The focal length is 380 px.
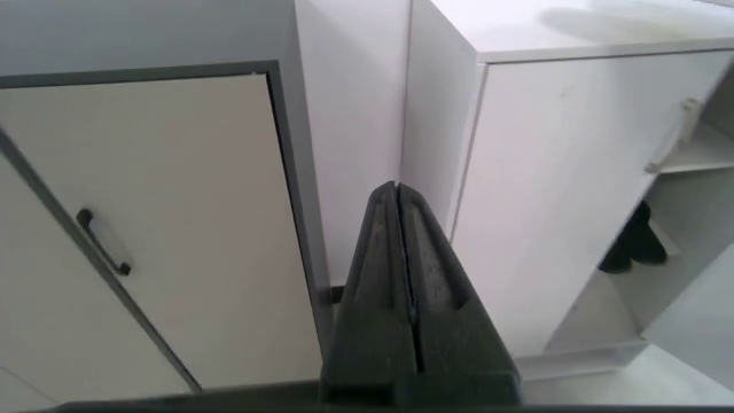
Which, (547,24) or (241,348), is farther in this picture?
(241,348)

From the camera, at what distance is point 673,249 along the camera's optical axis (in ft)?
2.134

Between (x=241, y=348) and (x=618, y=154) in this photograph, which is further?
(x=241, y=348)

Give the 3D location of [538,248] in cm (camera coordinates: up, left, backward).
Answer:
(-4.5, -21.9, -47.4)

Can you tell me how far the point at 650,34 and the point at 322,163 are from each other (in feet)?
1.589

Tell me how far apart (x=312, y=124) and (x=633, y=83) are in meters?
0.434

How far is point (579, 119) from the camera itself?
0.341m

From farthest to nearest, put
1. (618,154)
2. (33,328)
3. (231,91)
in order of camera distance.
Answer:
1. (33,328)
2. (618,154)
3. (231,91)

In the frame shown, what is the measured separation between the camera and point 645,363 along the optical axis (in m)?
0.845

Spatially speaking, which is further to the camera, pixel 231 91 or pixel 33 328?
pixel 33 328

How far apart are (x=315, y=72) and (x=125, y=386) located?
0.615 metres

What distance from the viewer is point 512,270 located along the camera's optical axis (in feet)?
1.640

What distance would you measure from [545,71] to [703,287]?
1.828 feet

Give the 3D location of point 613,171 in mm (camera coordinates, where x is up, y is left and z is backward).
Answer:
(43, -261, -395)

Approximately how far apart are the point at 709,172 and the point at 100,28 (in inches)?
32.45

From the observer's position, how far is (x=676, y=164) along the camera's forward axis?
0.481 m

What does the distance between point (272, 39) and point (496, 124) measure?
203mm

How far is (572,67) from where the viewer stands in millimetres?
303

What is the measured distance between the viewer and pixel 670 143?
1.237 ft

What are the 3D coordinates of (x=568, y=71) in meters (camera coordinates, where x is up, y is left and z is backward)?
(0.114, -0.166, -0.305)

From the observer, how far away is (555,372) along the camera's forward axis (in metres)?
0.822

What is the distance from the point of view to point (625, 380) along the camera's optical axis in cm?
82.2

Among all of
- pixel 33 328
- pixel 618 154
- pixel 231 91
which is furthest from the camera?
pixel 33 328
